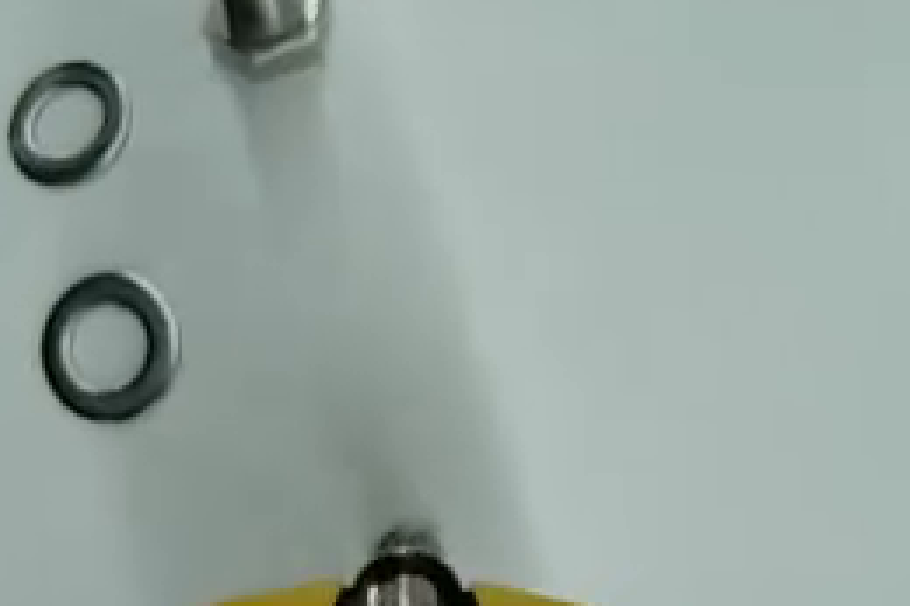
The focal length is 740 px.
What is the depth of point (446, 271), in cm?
17.2
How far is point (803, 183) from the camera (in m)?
0.17
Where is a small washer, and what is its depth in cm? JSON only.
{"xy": [113, 288], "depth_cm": 17.3}
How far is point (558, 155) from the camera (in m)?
0.18
